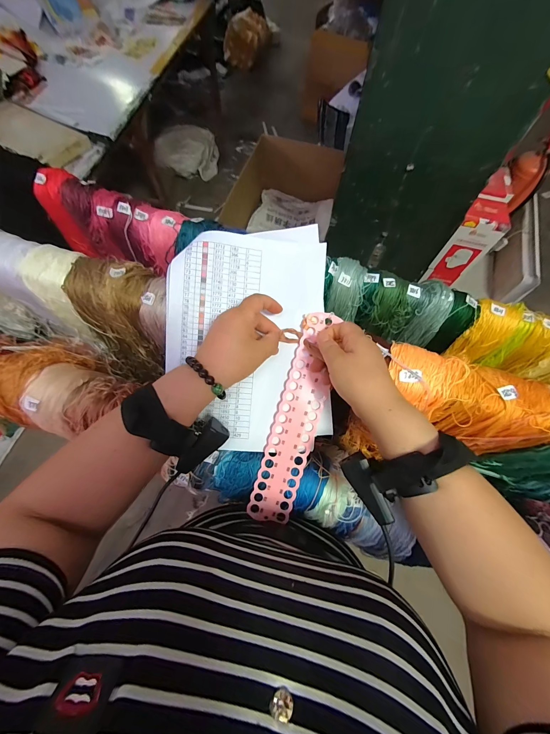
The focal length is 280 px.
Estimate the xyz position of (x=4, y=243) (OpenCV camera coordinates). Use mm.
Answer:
(-425, -194, 434)

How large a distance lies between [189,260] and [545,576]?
470mm

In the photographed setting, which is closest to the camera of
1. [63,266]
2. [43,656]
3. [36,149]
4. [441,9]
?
[43,656]

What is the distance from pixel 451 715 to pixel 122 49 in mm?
2665

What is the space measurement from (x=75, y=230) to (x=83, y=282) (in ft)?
0.915

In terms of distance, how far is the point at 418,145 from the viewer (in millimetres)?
720

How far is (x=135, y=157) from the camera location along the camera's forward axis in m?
1.451

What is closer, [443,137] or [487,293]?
[443,137]

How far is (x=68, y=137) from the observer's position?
1137 millimetres

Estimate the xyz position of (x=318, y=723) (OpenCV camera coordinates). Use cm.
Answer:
(2.5, 20.6, 15.9)

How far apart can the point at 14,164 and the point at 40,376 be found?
46.4 centimetres

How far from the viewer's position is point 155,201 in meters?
1.618

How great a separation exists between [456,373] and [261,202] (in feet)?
5.343

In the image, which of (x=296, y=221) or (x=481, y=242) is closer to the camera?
(x=481, y=242)

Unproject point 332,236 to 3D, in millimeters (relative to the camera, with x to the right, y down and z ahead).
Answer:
(216, -495, 1045)

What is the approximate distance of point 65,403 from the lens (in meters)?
0.399

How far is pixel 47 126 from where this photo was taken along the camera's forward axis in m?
1.135

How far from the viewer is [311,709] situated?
0.163 metres

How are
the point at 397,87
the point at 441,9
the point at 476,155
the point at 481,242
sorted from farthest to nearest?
the point at 481,242 > the point at 476,155 > the point at 397,87 > the point at 441,9

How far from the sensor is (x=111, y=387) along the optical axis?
1.376 ft

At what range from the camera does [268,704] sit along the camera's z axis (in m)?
0.164

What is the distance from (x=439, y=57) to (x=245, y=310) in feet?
2.465

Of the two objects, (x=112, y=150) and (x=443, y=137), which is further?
(x=112, y=150)
